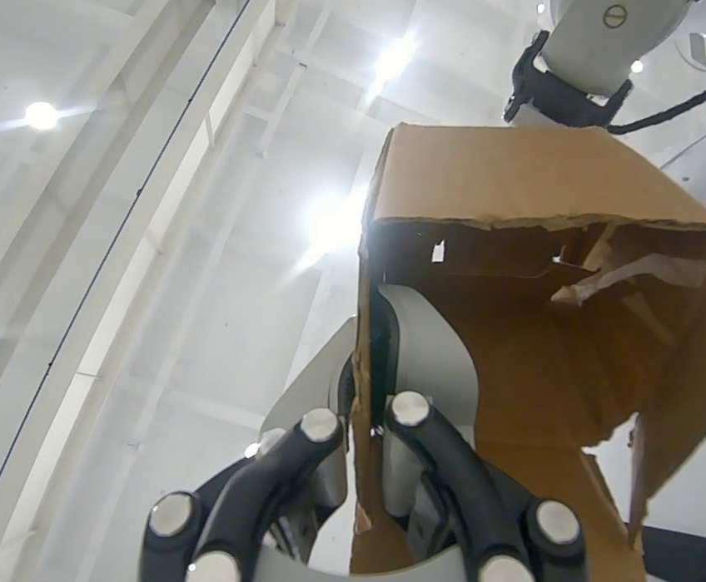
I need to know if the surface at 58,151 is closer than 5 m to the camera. Yes
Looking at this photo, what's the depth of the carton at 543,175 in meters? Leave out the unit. 0.10
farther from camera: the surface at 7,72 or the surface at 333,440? surface at 7,72
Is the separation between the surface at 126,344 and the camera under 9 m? Yes
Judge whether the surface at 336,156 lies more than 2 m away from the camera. Yes
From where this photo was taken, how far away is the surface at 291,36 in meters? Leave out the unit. 4.72
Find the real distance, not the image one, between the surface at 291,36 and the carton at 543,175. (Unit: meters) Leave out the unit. 5.51
